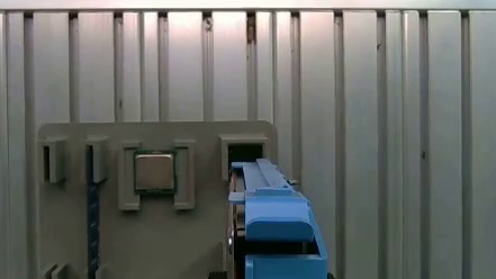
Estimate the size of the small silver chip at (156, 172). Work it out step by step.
Actual span ≈ 3.5 cm
Opposite edges: (134, 173), (174, 172)
Apparent span = √((174 − 134)² + (173 − 172)²) = 40 px
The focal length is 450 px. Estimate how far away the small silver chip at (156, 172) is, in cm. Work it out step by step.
Depth = focal length × actual span / apparent span = 450 × 3.5 / 40 = 39.4 cm
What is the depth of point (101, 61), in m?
0.401
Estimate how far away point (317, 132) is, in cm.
41.0
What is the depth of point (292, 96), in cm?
41.1
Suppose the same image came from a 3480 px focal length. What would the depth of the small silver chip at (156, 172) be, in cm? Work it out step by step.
Depth = focal length × actual span / apparent span = 3480 × 3.5 / 40 = 304.5 cm
